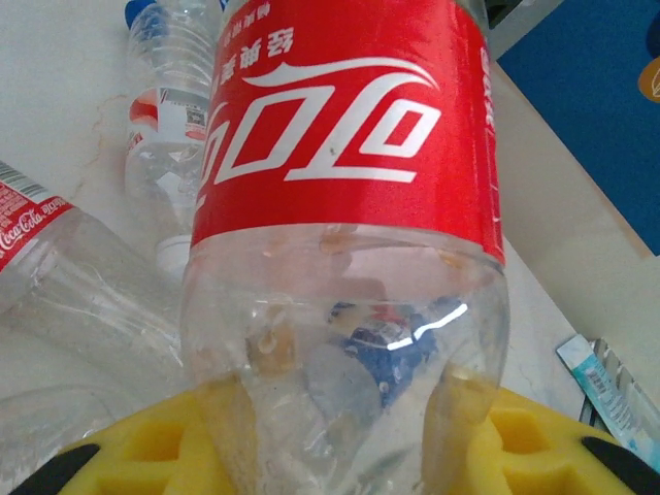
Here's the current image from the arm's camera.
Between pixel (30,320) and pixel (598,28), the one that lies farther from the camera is pixel (598,28).
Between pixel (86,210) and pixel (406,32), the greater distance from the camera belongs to pixel (86,210).
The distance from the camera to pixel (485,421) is 6.7 centimetres.
